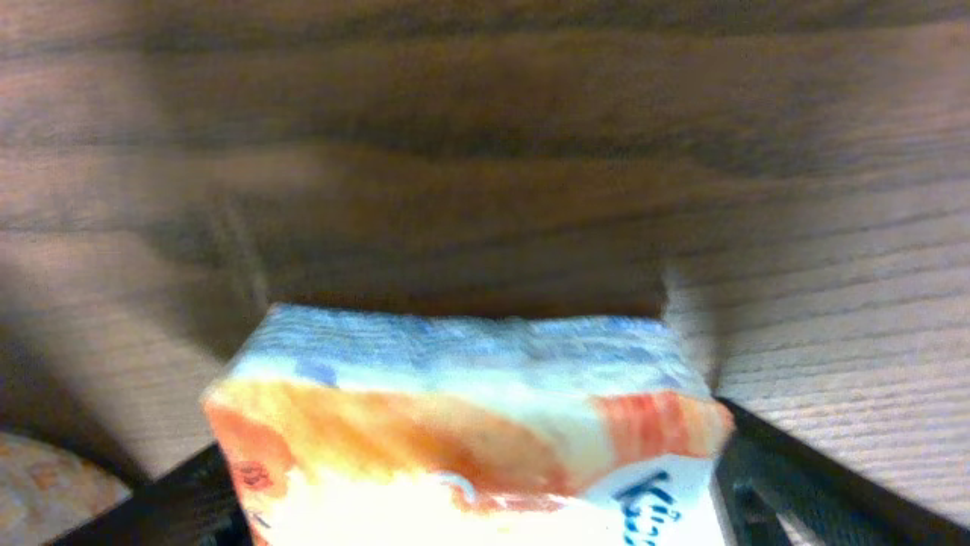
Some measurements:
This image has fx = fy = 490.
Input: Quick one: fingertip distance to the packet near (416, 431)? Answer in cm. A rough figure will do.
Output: 3 centimetres
